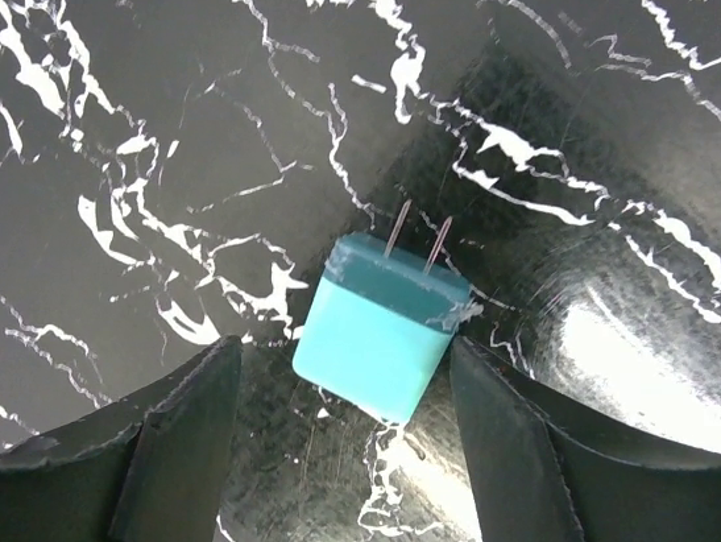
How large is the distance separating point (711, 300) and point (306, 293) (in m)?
0.125

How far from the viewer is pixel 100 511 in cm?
6.6

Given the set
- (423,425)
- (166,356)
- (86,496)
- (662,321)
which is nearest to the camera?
(86,496)

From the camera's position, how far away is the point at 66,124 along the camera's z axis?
19.5cm

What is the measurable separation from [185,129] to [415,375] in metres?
0.118

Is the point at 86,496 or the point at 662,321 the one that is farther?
the point at 662,321

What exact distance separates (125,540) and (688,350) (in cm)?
15.5

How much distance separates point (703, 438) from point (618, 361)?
33mm

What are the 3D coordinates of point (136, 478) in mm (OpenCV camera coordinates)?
(-34, 32, 77)

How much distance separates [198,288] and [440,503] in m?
0.116

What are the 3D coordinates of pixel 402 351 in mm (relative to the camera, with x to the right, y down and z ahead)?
(12, 23, 147)

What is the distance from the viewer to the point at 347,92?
16.9 cm

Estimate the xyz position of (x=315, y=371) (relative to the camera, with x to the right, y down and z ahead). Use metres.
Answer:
(-0.014, 0.031, 0.157)

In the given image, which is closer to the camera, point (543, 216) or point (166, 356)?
point (543, 216)

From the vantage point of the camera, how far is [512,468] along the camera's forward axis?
95mm

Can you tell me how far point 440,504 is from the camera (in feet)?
0.581

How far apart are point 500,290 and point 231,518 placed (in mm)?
136

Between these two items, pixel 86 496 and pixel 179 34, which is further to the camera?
pixel 179 34

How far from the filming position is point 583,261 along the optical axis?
0.518 feet

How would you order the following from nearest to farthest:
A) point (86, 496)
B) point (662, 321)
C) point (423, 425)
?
point (86, 496) → point (662, 321) → point (423, 425)

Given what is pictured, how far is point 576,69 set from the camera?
152mm

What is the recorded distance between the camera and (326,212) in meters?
0.175

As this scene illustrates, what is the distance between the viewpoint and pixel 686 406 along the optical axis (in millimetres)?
155
